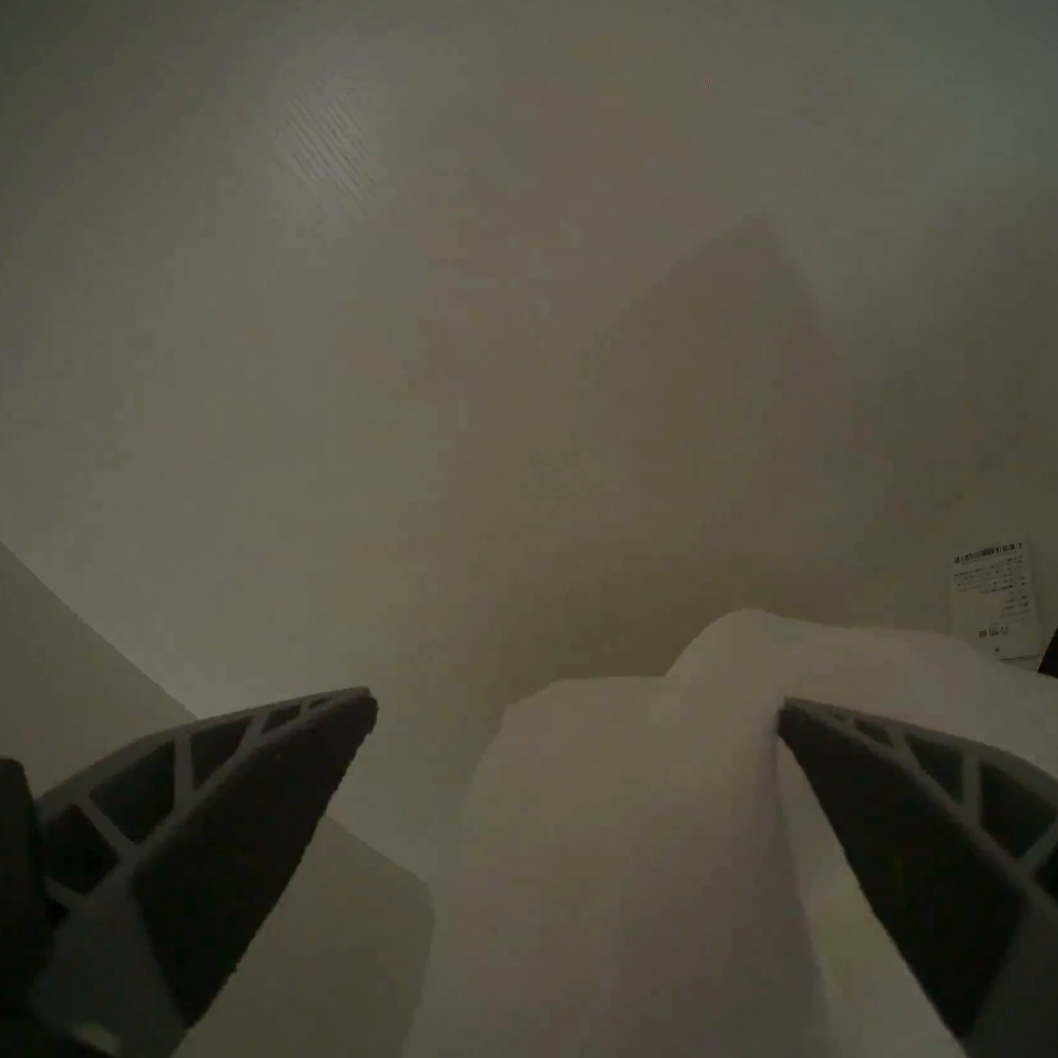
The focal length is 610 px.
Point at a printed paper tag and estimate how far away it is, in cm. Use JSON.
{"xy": [993, 616], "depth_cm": 36.3}
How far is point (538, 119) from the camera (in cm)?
32.2
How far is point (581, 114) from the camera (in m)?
0.33
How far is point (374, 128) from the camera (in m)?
0.31
